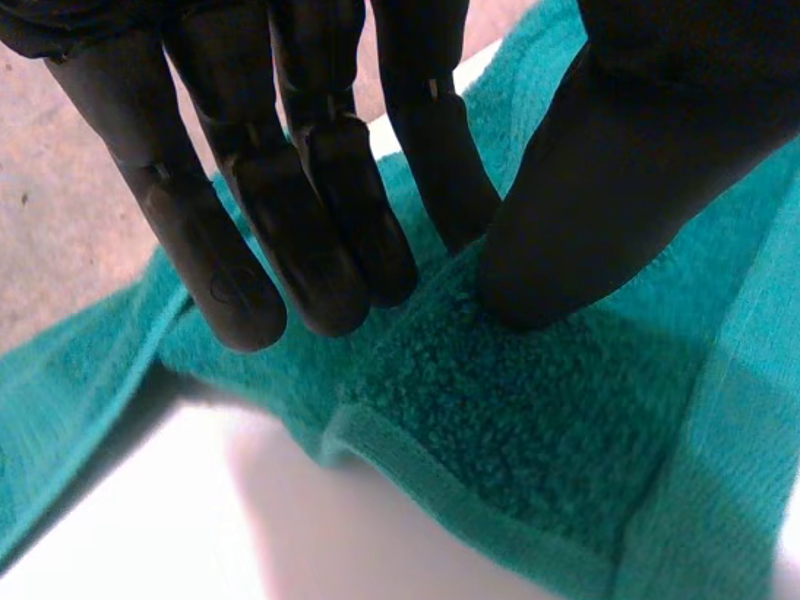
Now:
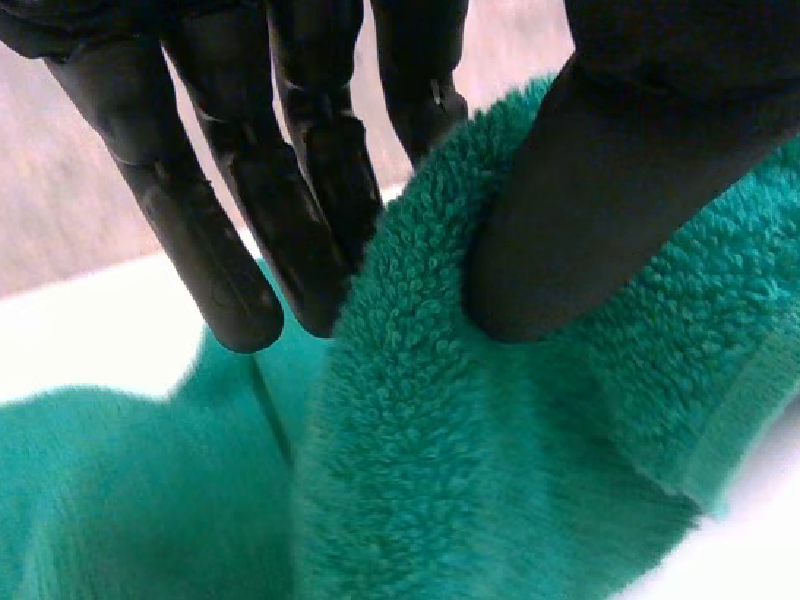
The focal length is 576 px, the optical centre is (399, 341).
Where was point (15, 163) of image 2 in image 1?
out of view
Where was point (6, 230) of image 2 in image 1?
out of view
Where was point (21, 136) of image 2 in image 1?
out of view
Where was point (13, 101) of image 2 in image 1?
out of view
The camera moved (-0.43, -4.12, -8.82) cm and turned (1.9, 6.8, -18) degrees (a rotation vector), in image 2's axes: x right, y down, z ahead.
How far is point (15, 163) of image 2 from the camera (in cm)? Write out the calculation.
Match in image 1: out of view, so can't triangulate
Depth ~ 49.4 cm
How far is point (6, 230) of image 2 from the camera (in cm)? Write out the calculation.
Match in image 1: out of view, so can't triangulate
Depth ~ 50.8 cm
